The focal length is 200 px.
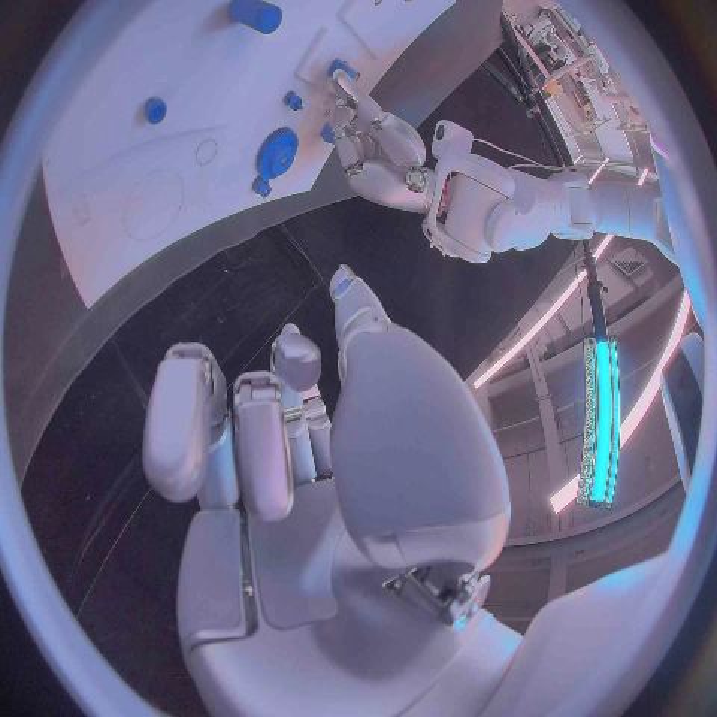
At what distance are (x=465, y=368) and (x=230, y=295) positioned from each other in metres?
1.326

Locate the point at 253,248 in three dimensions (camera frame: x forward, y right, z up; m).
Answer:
(0.727, -0.405, 0.361)

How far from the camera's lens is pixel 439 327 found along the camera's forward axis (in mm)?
1105

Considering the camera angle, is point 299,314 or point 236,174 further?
point 299,314

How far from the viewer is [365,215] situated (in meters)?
0.915

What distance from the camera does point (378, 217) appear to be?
2.997 ft

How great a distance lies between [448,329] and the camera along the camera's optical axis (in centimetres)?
110.2

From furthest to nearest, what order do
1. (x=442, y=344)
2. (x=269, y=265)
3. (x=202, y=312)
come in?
(x=442, y=344)
(x=269, y=265)
(x=202, y=312)

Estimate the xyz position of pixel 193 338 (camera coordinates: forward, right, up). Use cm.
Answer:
(58.0, -55.6, 5.5)

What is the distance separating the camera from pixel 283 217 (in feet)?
1.177

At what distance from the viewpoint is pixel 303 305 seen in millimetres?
880

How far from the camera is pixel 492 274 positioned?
3.104ft

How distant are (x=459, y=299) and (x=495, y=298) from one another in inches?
9.46

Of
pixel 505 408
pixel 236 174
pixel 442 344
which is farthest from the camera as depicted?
pixel 505 408

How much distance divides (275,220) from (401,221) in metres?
0.771

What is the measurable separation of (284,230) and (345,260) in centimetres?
33.3

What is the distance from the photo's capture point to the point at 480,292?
3.268ft

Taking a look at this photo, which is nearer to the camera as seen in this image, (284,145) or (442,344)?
(284,145)

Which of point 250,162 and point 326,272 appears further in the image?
point 326,272

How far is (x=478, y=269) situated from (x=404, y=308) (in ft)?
1.537

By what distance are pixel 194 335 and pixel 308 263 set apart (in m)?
0.570

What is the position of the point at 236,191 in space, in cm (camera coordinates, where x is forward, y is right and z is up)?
(19.9, -14.6, 17.0)

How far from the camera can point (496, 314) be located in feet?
3.368
